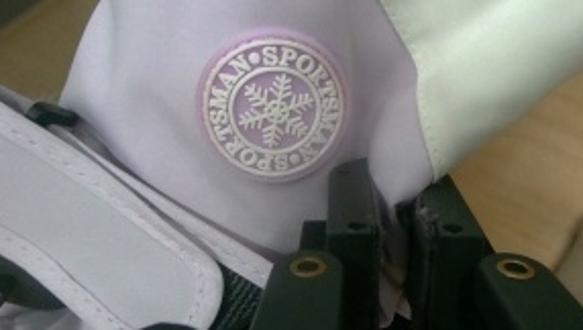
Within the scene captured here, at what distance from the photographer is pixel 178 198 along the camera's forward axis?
0.10 meters

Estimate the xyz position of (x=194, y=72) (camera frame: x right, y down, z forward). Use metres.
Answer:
(-0.019, -0.019, 0.094)

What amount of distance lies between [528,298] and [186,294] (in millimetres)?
61

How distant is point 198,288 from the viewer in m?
0.09

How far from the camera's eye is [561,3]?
3.06 inches

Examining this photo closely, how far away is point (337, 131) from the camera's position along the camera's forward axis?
0.09 meters

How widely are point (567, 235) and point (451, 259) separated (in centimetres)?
13.2

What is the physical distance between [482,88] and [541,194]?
0.12 meters

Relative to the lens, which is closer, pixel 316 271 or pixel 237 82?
pixel 316 271

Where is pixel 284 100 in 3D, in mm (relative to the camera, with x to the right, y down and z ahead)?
(-1, -13, 90)

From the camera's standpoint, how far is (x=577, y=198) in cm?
17.9

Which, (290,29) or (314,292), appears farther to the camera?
(290,29)

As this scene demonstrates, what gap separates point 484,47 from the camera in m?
0.08

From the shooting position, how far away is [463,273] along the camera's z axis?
0.244 feet

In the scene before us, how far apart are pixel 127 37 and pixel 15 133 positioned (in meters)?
0.03

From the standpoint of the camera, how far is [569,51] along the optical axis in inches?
3.17

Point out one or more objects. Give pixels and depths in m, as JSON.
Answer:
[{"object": "round snowflake badge", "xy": [274, 106], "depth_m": 0.091}]
